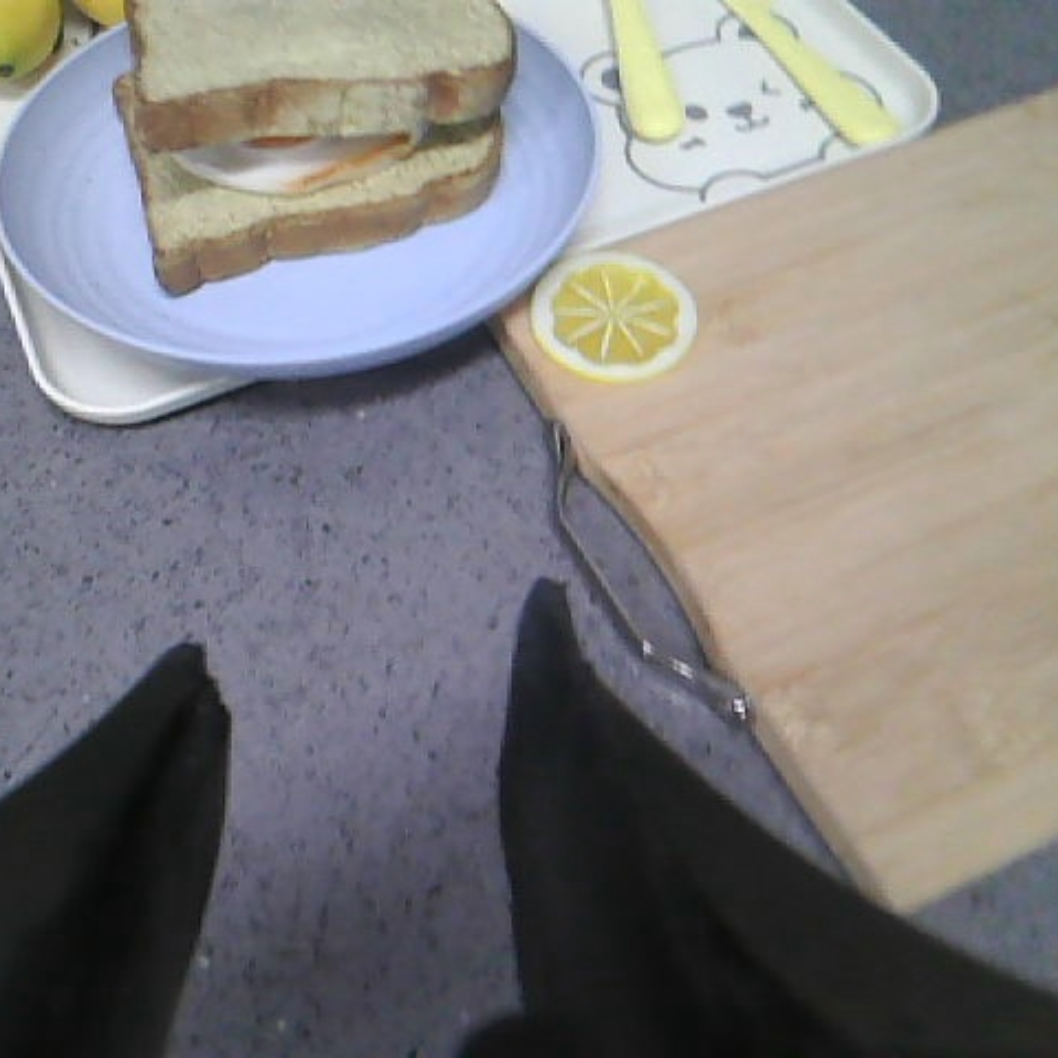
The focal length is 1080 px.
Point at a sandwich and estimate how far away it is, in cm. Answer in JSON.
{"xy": [296, 126], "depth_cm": 37.5}
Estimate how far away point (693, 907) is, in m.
0.075
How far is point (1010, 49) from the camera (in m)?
0.476
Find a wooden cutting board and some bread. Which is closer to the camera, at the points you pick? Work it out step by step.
Wooden cutting board: pixel (854, 479), depth ≈ 34.1 cm
Bread: pixel (212, 232), depth ≈ 38.7 cm
Compare the depths: 34.1 < 38.7
Closer: wooden cutting board
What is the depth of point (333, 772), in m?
0.311
